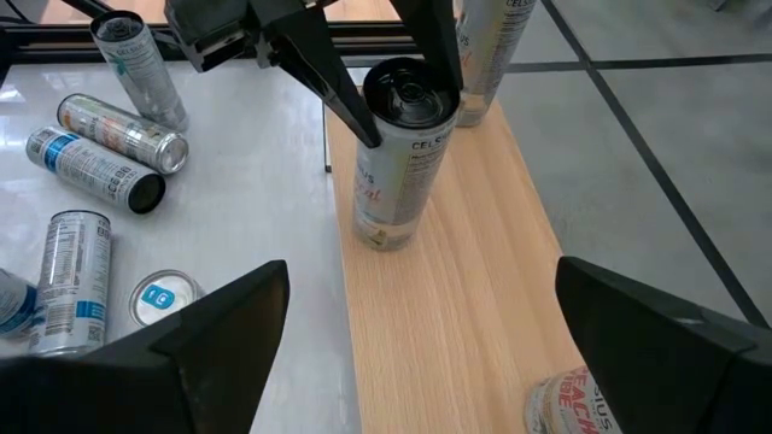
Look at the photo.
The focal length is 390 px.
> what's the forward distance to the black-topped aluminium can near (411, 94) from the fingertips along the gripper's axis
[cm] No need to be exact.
About 13 centimetres.
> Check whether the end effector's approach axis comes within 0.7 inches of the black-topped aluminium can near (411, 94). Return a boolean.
false
